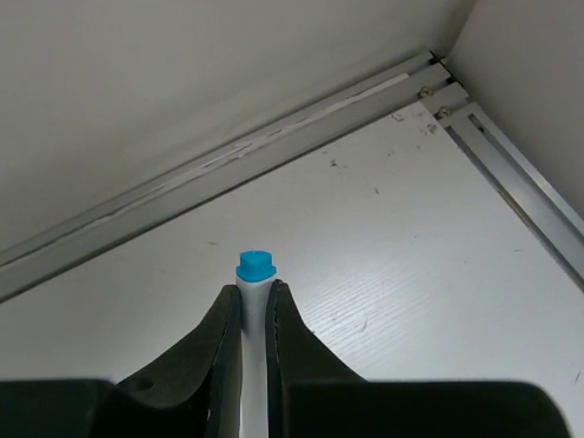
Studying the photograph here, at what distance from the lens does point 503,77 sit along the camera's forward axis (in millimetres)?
453

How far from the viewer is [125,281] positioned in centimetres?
36.7

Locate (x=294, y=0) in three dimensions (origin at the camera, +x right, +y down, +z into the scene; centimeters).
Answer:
(0.2, -15.2, 32.7)

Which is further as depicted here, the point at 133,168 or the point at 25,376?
the point at 133,168

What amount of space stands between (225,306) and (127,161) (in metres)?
0.289

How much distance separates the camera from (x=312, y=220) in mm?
398

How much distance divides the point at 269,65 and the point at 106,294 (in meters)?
0.223

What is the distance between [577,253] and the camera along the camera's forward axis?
0.415 m

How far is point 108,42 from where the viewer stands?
0.885 ft

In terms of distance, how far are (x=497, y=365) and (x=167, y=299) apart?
0.847 ft

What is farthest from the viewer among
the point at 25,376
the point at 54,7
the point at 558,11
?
the point at 558,11

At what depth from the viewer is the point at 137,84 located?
1.015 feet

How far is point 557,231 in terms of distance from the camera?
0.423m

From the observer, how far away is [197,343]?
9.4 centimetres

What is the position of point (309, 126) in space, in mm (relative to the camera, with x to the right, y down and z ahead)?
(16, -87, 446)

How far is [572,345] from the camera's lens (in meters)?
0.361

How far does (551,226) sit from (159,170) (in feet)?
1.168

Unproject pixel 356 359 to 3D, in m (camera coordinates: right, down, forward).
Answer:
(0.048, 0.106, 0.349)

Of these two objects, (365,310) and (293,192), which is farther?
(293,192)

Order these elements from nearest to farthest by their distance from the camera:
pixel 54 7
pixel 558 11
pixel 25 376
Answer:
pixel 54 7, pixel 25 376, pixel 558 11

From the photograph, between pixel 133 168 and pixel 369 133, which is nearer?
pixel 133 168

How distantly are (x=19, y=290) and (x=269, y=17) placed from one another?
284 millimetres

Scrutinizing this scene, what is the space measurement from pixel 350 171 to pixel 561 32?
0.199 meters
